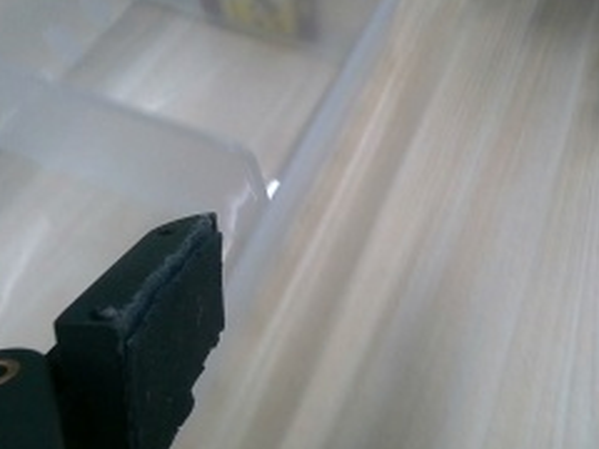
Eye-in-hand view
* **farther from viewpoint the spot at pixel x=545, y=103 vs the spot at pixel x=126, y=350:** spot at pixel x=545, y=103
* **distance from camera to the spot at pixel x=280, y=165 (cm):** 22.4
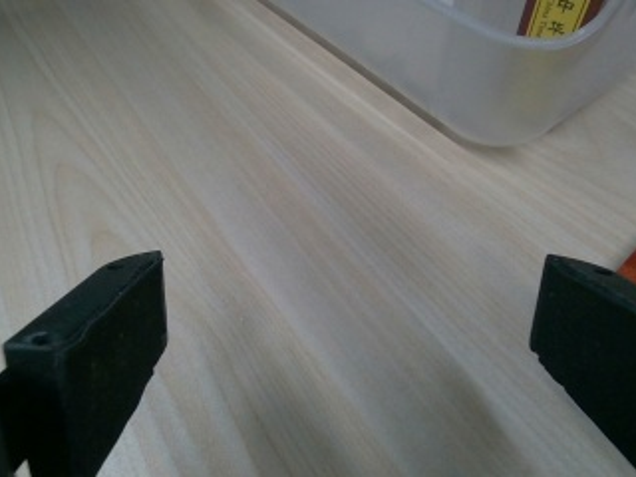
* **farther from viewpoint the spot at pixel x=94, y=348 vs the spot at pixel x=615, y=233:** spot at pixel x=615, y=233
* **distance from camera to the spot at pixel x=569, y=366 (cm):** 7.9
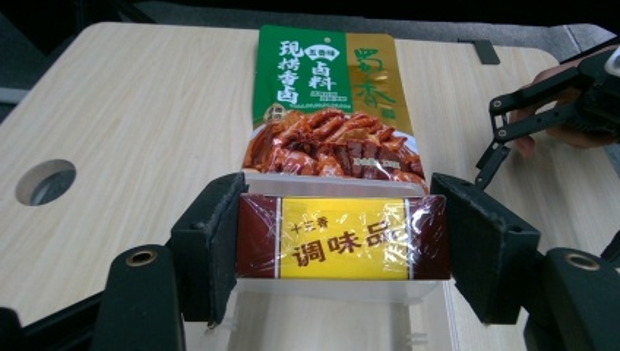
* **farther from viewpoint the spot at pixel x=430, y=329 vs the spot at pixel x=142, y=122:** spot at pixel x=142, y=122
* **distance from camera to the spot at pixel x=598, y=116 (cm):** 20.3
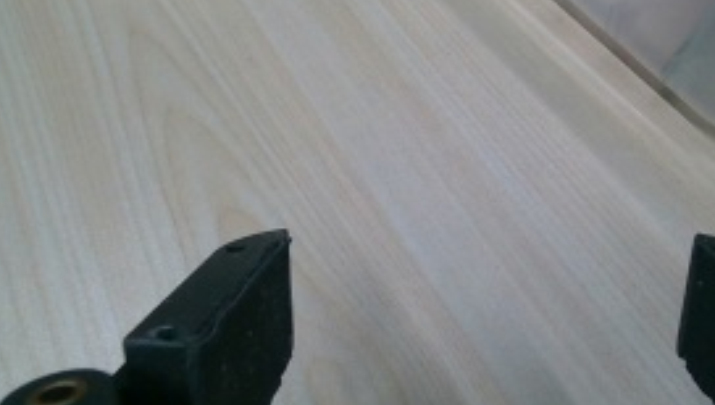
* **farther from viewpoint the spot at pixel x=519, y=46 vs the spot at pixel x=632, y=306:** spot at pixel x=519, y=46
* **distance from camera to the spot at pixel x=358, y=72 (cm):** 18.7
